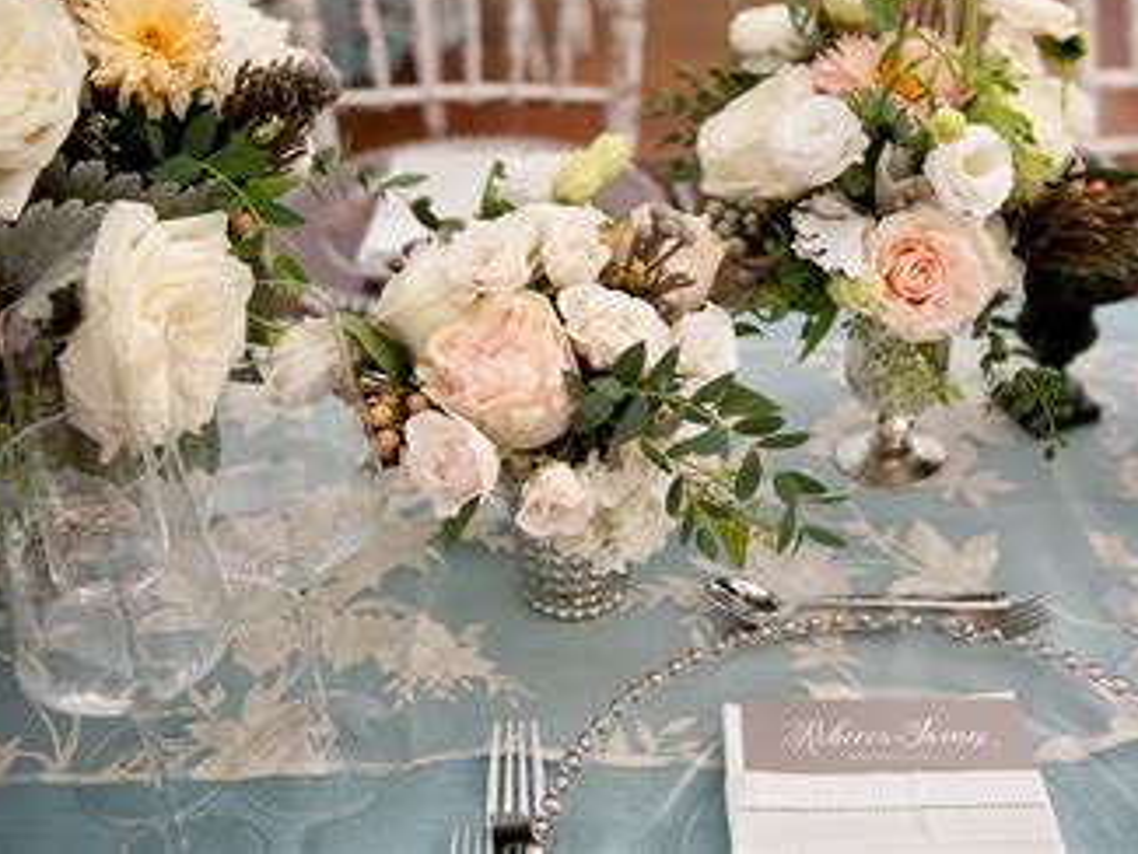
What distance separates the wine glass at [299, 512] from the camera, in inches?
Roughly 37.0 inches
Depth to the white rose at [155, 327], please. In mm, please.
Roughly 899 millimetres
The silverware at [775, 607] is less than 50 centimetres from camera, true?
Nope
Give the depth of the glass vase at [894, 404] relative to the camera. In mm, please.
Roughly 1155 millimetres
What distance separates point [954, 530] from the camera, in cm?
Roughly 115.5 centimetres
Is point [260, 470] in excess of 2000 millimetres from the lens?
Nope
